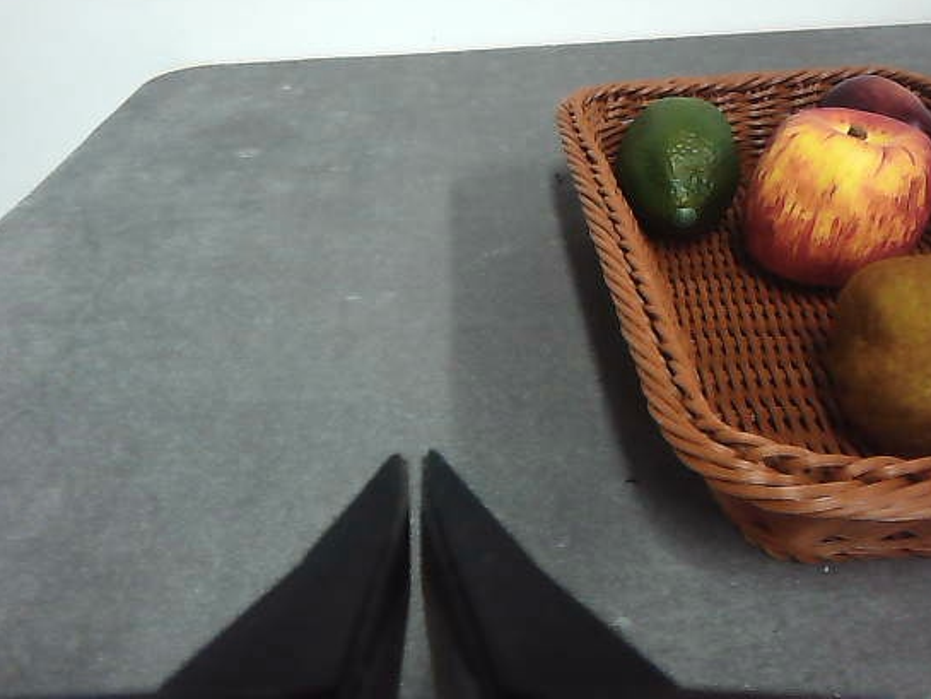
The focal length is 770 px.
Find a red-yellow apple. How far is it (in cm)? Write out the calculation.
Location: (841, 195)
Opposite edges: (823, 284), (857, 112)
Size in the image = √((857 − 823)² + (284 − 112)²) = 175 px
Actual size ≈ 7.3 cm
Depth = focal length × actual size / size in the image = 770 × 7.3 / 175 = 32.1 cm
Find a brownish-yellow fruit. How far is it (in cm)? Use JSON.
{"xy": [890, 332], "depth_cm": 23.9}
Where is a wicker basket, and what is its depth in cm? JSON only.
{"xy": [723, 339], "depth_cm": 31.3}
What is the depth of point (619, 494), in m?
0.26
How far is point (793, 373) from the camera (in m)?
0.29
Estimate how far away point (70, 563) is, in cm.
25.5
